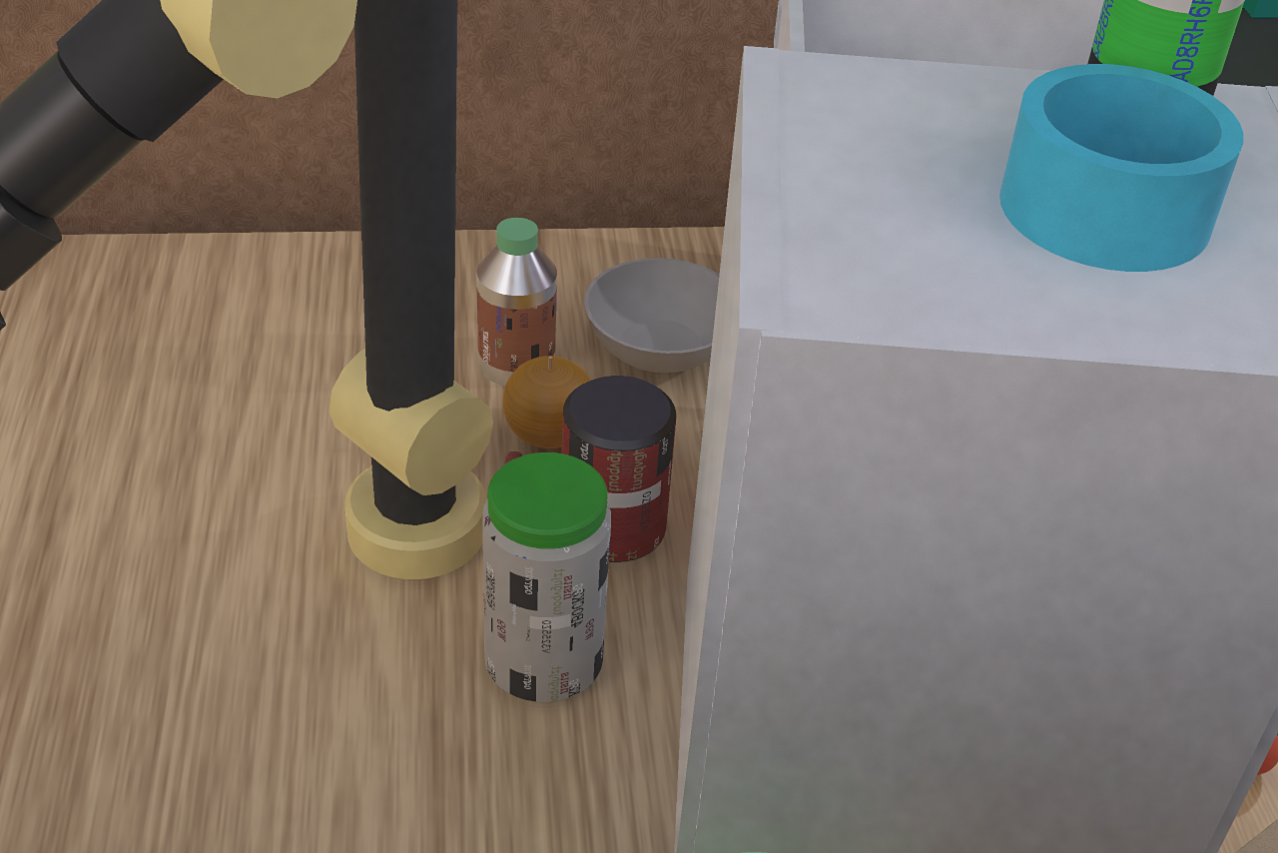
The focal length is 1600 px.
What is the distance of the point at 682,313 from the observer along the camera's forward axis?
4.215ft

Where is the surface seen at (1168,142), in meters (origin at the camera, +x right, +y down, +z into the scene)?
(0.241, -0.129, 0.725)

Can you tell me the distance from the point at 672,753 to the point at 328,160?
0.663 m

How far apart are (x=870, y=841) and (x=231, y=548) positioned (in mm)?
477

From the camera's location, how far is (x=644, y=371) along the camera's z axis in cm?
124.3

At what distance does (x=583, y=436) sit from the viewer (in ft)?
3.340

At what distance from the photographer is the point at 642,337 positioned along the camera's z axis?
1268 mm

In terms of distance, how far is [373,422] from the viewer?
996mm

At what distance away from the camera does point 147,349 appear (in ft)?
4.036

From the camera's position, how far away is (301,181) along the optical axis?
1393mm

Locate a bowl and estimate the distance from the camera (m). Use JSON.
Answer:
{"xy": [655, 313], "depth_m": 1.286}

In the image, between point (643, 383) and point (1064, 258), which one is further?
point (643, 383)

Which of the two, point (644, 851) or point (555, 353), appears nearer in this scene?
point (644, 851)

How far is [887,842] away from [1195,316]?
0.344 m

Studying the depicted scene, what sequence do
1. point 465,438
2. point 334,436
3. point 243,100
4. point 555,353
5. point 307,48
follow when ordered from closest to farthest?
point 307,48, point 465,438, point 334,436, point 555,353, point 243,100

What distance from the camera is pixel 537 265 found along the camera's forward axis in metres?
1.167

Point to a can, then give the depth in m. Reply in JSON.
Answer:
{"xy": [625, 455], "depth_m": 1.016}

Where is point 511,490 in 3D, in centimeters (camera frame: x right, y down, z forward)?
(-7.3, 3.7, 91.5)

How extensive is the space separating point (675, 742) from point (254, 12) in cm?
52.5
